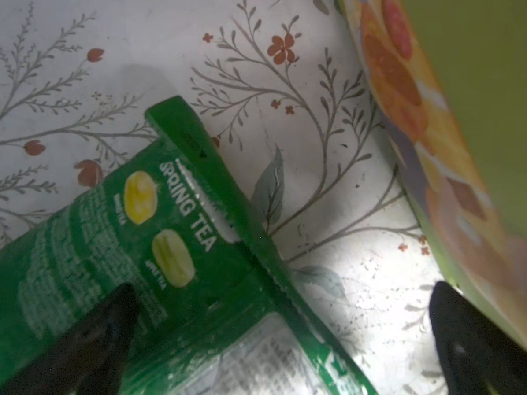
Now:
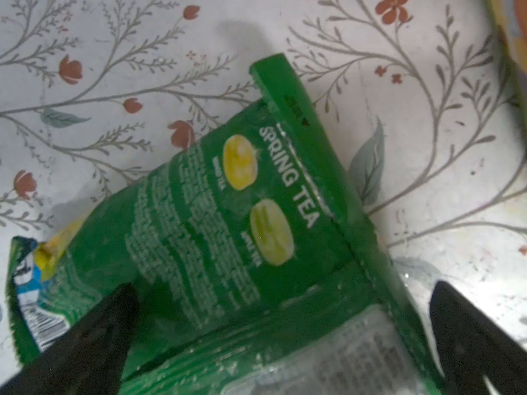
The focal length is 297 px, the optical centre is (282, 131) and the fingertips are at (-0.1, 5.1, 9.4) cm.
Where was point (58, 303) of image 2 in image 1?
out of view
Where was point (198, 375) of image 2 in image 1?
out of view
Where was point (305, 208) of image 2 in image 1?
[203, 234]
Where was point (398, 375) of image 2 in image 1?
[295, 374]
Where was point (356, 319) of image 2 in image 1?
[254, 328]
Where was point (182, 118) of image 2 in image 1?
[89, 157]
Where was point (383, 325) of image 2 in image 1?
[278, 330]
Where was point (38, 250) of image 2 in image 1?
out of view
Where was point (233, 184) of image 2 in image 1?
[133, 219]
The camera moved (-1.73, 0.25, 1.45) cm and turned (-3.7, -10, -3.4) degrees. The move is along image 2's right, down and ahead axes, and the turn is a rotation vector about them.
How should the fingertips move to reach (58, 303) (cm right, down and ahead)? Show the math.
Match in image 1: out of view, so can't triangulate
Depth by eye ~ 10.5 cm
Right of the camera ~ -7.9 cm
Down from the camera ~ 5.7 cm
Offset = (right, down, depth) - fingertips = (-7.9, 5.7, 10.5) - (-0.1, 5.1, 9.4) = (-7.8, 0.6, 1.1) cm
Is that point where the fingertips would close? no
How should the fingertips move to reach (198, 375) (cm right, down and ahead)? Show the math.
Match in image 1: out of view, so can't triangulate
Depth by eye ~ 9.2 cm
Right of the camera ~ -2.6 cm
Down from the camera ~ 7.1 cm
Offset = (right, down, depth) - fingertips = (-2.6, 7.1, 9.2) - (-0.1, 5.1, 9.4) = (-2.5, 2.0, -0.2) cm
Is that point where the fingertips would close? maybe
